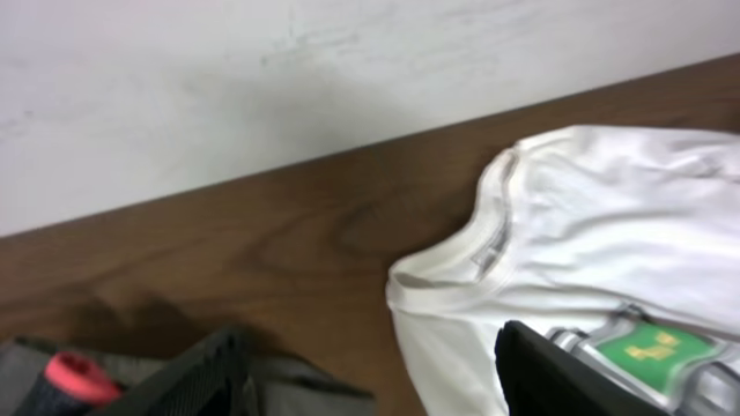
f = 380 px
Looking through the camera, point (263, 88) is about 32 centimeters away.
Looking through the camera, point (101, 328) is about 36 centimeters away.
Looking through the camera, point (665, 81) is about 43 centimeters away.
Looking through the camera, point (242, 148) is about 38 centimeters away.
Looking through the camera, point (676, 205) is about 36 centimeters away.
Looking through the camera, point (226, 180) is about 42 centimeters away.
